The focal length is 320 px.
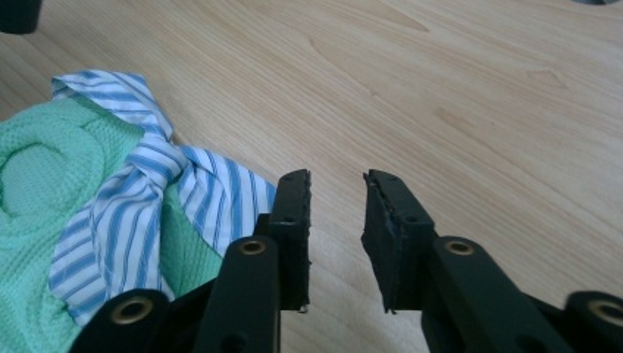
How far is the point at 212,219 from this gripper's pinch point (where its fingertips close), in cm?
5.8

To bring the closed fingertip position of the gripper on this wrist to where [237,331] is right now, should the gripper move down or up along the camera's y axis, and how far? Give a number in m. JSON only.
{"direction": "down", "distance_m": 0.017}

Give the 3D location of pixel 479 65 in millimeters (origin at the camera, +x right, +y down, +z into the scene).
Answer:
(98, -64, 185)

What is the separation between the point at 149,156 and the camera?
5.62 inches

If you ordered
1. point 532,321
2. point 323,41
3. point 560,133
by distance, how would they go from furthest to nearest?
point 323,41, point 560,133, point 532,321

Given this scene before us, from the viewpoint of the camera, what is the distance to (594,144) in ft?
0.519

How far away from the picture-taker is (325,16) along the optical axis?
0.210m

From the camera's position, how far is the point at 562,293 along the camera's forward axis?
12.9 centimetres

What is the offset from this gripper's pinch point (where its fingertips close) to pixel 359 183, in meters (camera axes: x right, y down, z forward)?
(0.015, -0.003, 0.043)

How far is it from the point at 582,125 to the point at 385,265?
0.502 feet

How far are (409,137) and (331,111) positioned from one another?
44mm

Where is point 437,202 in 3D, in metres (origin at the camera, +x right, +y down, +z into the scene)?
(0.059, 0.012, 0.149)

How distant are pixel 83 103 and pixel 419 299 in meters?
0.190

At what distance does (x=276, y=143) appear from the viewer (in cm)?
16.8

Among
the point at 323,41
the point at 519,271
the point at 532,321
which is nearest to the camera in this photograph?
the point at 532,321

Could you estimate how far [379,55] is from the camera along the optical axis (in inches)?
7.58

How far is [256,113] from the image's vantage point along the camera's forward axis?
0.178 meters

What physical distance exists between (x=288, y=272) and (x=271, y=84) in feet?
0.443

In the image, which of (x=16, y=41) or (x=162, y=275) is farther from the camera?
(x=16, y=41)

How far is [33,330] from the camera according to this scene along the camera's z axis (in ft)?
0.434

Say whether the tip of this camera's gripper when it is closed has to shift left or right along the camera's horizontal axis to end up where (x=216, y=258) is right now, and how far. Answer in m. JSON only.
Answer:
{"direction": "left", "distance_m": 0.045}

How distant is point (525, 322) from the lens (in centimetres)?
4.9

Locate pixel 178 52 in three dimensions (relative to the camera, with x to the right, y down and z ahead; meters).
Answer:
(-0.085, -0.079, 0.203)

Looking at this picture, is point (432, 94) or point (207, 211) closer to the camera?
point (207, 211)

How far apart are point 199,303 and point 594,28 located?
260 millimetres

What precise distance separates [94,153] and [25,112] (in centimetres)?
5.4

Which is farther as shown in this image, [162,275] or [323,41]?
[323,41]
